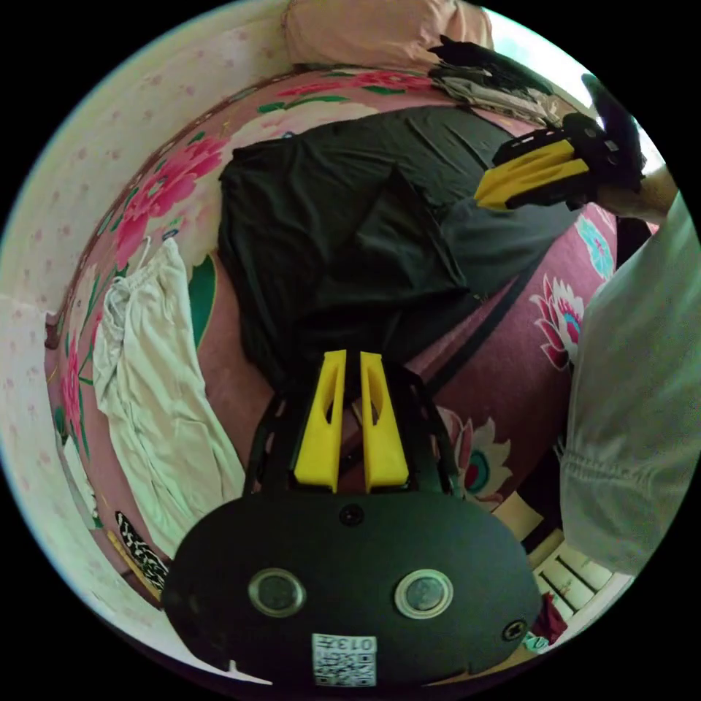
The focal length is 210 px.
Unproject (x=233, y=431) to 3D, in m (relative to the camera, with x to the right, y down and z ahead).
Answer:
(-0.138, 0.087, 0.201)

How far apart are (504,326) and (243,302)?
0.959 feet

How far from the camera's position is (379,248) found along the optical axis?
0.20 m

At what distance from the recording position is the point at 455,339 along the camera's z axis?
190 millimetres

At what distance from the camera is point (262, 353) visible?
19.9cm

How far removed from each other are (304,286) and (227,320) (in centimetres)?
10.5

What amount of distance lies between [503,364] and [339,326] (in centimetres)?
17.7

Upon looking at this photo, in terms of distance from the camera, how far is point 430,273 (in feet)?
0.64

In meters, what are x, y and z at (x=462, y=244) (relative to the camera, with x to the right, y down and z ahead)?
(0.124, -0.127, 0.197)

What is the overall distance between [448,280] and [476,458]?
19.1 centimetres

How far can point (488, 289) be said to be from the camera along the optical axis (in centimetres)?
19.1

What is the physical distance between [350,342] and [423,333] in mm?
72

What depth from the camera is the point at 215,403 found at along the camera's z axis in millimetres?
207

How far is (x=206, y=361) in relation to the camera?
8.46 inches

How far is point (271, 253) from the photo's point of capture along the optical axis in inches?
8.57

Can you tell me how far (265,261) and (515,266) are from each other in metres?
0.30

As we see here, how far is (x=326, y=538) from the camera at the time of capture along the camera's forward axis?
3.9cm

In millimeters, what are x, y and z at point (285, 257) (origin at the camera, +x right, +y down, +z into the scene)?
(-79, -113, 214)
